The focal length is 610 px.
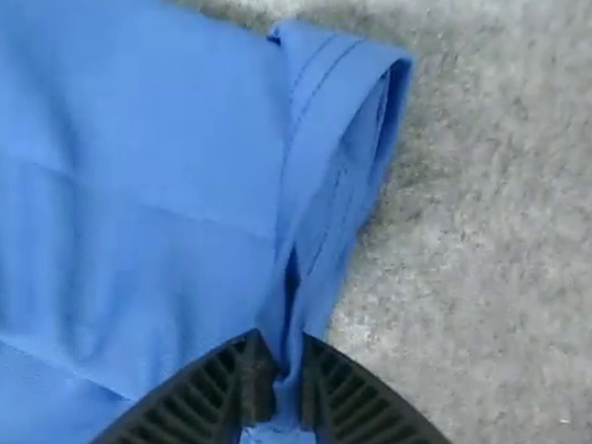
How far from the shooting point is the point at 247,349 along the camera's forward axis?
0.411ft

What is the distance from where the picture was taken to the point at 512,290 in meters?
0.194

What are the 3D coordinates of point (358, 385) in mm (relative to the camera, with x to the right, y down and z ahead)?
(12, 31, 115)

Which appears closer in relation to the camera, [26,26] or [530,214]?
[26,26]

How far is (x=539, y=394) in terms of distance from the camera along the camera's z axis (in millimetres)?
203

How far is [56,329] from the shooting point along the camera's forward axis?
0.553ft

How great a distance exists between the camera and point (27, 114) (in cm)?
16.0

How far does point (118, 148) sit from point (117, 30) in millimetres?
29

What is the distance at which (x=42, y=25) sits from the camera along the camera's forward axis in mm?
158

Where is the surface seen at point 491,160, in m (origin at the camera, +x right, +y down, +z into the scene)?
(0.059, -0.019, 0.184)

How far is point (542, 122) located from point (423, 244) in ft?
0.167

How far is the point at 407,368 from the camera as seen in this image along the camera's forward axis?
0.198m

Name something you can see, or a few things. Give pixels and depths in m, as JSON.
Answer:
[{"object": "blue shirt", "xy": [81, 168], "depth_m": 0.163}]

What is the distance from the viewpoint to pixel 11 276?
16.8 cm

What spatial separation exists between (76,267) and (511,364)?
0.458ft

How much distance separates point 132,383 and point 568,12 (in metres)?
0.163

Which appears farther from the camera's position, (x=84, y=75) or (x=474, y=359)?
(x=474, y=359)
